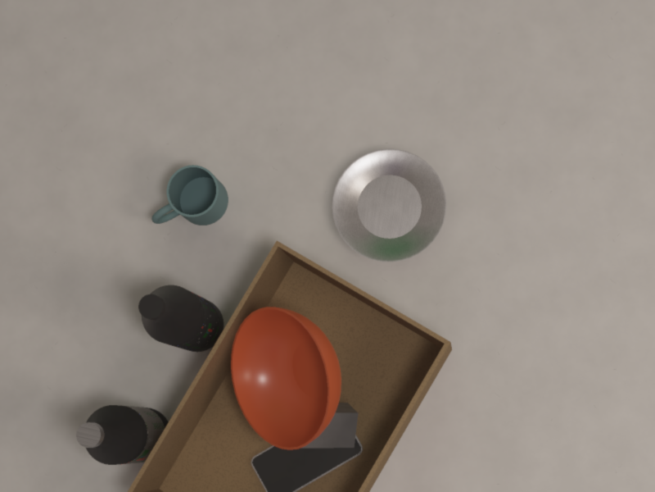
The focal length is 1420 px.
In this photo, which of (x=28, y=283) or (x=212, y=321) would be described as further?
(x=28, y=283)

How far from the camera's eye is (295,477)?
1959 mm

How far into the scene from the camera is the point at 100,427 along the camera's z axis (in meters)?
1.710

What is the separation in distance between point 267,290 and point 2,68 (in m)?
0.532

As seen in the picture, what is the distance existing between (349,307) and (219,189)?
0.802 feet

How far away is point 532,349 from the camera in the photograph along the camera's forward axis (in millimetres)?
1961

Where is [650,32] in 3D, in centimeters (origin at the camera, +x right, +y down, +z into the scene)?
(45.5, -30.1, 200.2)

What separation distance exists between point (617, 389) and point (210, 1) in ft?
2.635

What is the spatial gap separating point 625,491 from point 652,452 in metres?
0.064

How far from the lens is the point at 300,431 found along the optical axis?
6.062ft

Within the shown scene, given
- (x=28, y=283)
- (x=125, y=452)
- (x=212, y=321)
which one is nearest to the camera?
(x=125, y=452)

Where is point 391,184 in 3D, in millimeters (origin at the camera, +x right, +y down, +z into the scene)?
(91, -87, 2006)

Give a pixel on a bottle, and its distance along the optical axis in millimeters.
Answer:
[121,434], 1775 millimeters

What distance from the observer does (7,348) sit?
6.672 ft

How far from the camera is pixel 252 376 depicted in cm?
189.3

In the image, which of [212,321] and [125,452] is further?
[212,321]

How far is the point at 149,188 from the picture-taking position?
2.044 metres

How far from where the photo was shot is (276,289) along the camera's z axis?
1998mm
